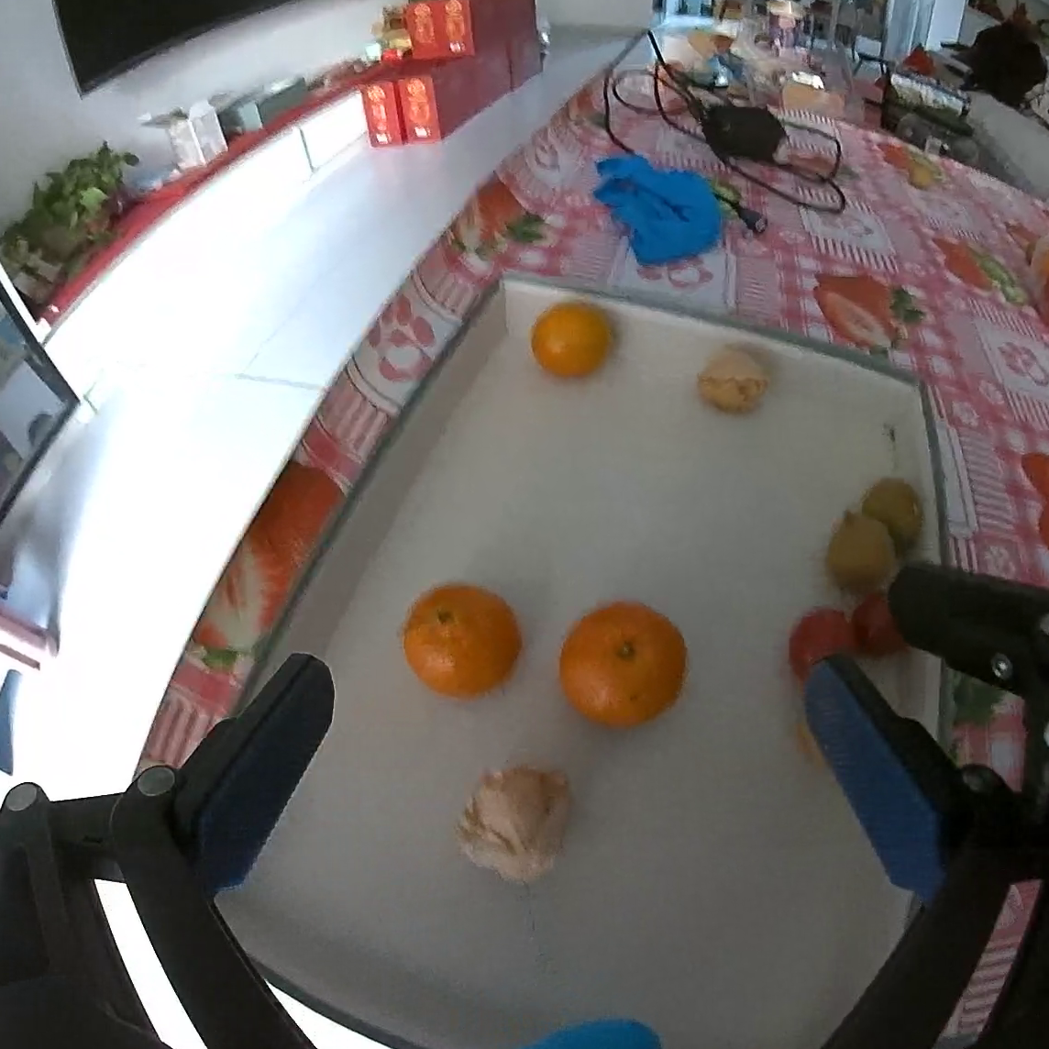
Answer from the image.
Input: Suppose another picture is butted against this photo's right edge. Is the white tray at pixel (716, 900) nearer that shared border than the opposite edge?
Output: yes
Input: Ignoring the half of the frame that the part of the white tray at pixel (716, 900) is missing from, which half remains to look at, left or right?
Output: right
